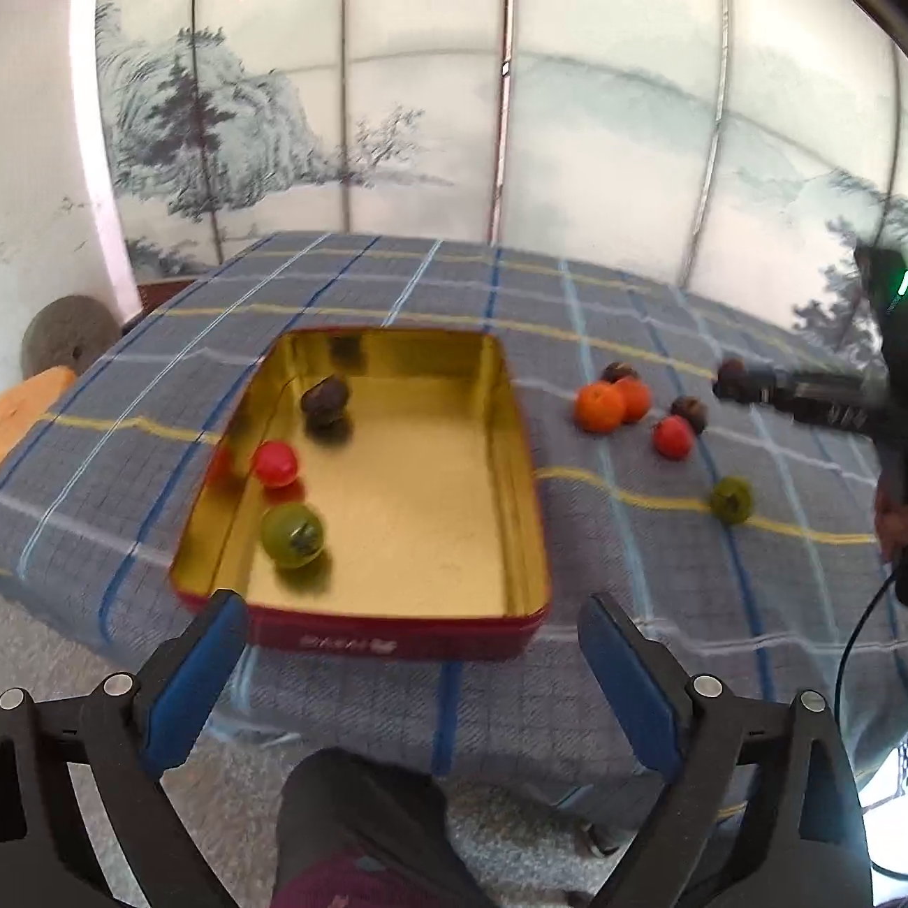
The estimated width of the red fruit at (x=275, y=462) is 0.031 m.
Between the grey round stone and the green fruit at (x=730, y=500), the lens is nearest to the green fruit.
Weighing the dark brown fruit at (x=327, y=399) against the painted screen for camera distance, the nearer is the dark brown fruit.
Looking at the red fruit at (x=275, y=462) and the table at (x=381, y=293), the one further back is the table.
